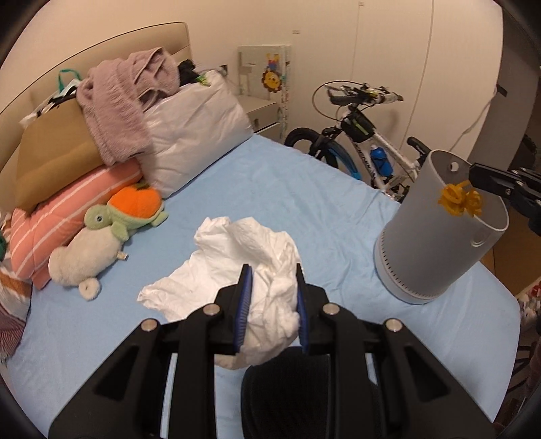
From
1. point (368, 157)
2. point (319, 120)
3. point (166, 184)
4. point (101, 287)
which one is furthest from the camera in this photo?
point (319, 120)

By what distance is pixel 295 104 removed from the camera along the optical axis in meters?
1.274

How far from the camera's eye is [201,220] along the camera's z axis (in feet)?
1.795

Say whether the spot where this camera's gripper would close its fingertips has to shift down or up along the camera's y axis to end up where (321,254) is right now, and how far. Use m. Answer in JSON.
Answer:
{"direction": "down", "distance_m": 0.048}

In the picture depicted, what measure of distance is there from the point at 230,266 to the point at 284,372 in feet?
0.624

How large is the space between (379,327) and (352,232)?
48.3 cm

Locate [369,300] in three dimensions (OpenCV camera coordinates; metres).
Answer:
(0.218, 0.181, 0.402)

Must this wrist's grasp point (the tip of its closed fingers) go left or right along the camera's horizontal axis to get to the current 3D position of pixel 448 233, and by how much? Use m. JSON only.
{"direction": "right", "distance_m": 0.283}

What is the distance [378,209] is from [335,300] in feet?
1.055

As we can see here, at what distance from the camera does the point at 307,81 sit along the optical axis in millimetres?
1096

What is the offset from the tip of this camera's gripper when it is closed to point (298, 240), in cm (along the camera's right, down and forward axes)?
(6.6, 1.7, 37.8)

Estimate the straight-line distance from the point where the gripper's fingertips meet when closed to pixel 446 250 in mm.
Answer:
322

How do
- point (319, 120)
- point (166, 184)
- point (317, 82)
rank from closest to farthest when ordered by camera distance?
point (166, 184) < point (317, 82) < point (319, 120)

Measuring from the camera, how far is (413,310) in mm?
369

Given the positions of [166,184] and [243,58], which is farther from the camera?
[243,58]

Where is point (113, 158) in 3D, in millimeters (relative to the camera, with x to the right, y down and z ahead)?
(-413, -158, 406)

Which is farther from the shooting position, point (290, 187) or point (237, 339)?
point (290, 187)

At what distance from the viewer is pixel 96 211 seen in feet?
1.358

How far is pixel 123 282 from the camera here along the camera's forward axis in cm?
41.1

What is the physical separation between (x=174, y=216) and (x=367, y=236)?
53.8 cm

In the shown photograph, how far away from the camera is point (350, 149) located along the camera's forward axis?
1.017m

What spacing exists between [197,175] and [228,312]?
662 mm

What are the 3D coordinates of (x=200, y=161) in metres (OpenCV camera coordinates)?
(-0.235, -0.190, 0.631)

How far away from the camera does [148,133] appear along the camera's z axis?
1.495 ft

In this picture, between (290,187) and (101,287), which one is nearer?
(101,287)

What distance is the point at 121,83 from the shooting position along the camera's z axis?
0.371 metres

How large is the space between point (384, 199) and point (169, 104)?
734 millimetres
